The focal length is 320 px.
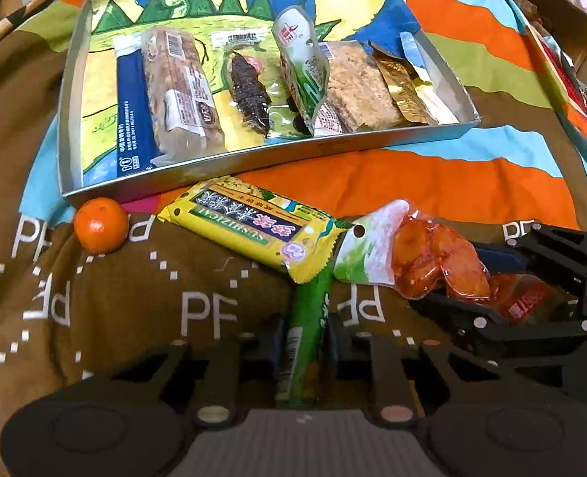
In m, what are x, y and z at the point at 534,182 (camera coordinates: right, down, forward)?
(0.228, -0.055, 0.230)

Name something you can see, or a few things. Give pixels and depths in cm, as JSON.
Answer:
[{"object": "small tangerine", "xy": [100, 225], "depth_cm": 14.9}, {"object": "silver tray", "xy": [260, 162], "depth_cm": 20.1}, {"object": "thin green snack stick", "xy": [308, 313], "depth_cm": 14.3}, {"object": "yellow packet", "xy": [248, 225], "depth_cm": 17.4}]

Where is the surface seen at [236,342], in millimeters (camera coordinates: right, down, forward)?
(-18, 33, 95)

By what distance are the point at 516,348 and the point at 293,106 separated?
0.736 ft

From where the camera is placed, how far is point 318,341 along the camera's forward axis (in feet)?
0.442

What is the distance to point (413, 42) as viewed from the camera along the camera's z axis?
280 mm

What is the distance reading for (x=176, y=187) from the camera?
19.2 centimetres

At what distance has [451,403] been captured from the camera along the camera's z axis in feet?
0.182

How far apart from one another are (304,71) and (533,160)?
0.247 metres

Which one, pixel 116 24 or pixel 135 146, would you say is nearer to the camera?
pixel 135 146

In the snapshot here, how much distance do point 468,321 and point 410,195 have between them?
106 mm

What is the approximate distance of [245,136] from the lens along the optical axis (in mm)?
218

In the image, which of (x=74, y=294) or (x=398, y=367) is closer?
(x=398, y=367)

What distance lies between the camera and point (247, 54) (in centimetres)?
24.6

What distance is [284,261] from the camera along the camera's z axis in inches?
6.26

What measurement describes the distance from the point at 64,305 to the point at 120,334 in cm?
3.7

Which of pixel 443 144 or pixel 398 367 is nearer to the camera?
pixel 398 367

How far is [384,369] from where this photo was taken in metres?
0.077
